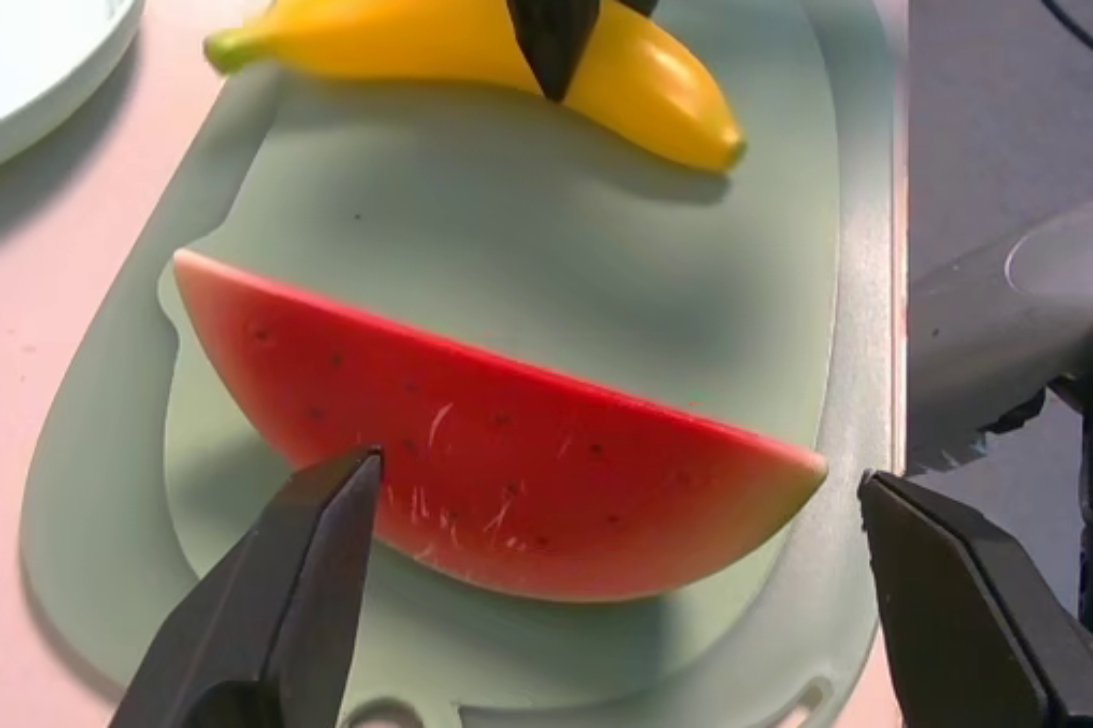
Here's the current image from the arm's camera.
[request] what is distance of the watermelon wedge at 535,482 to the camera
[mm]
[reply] Depth: 147 mm.
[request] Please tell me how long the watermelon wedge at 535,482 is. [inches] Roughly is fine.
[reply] Maybe 4 in.
